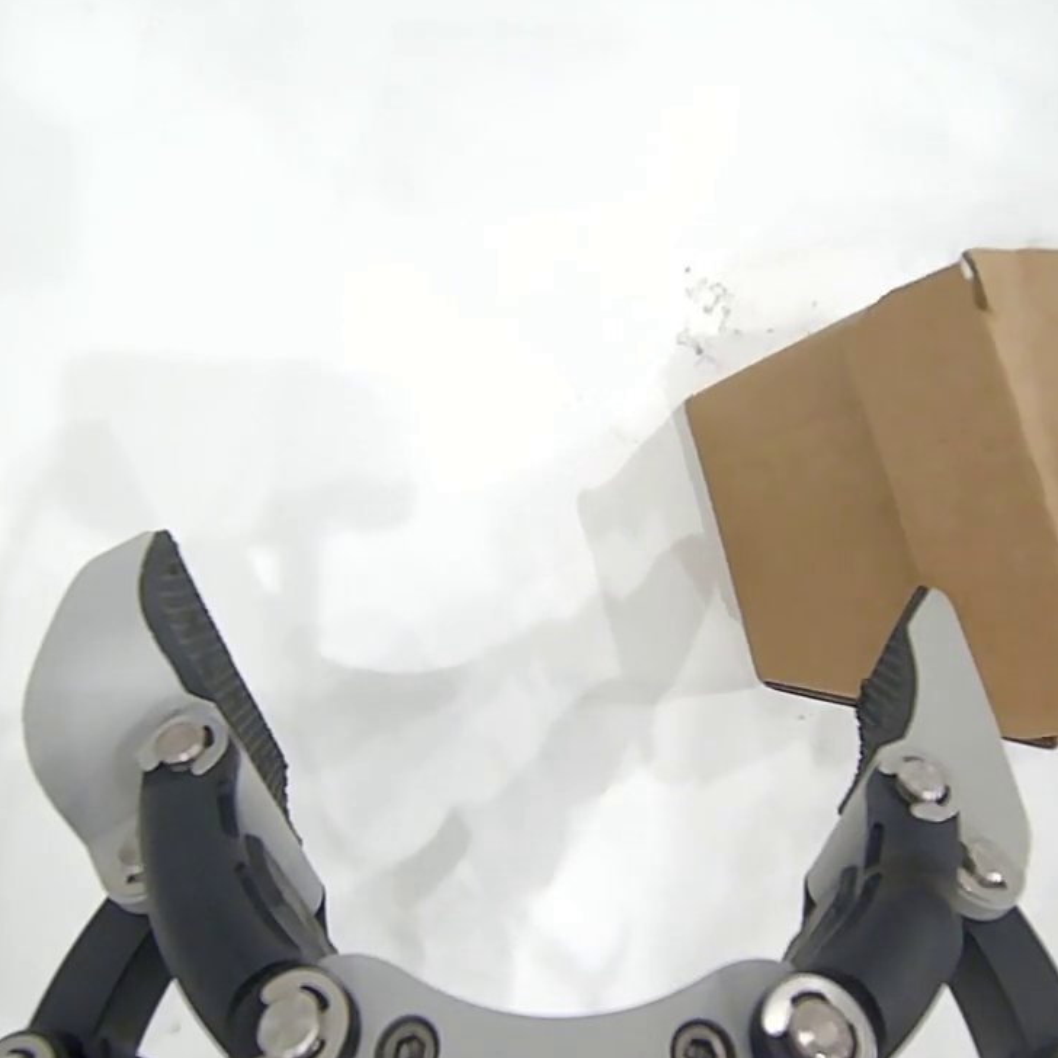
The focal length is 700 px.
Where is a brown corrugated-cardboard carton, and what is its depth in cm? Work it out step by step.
Position in the image: (1006, 436)
Edges: (926, 278), (1026, 739)
Size in pixels = √((1026 − 926)² + (739 − 278)²) = 472 px
Actual size ≈ 8.2 cm
Distance from the camera = focal length × actual size / size in pixels = 700 × 8.2 / 472 = 12.2 cm
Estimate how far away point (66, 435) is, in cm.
13.5
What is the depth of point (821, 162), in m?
0.21
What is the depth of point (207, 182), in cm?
14.7
